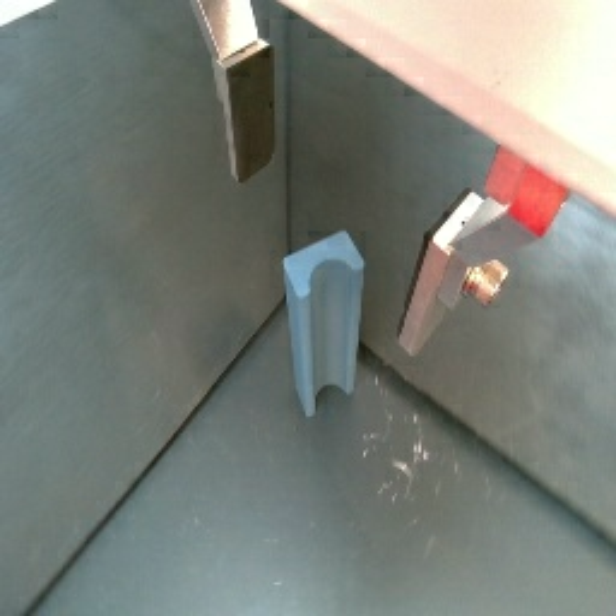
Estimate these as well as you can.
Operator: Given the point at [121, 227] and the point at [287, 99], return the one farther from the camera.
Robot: point at [287, 99]
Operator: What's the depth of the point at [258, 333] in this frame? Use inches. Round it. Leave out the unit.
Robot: 12
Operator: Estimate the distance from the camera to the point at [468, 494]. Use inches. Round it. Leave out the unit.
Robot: 9
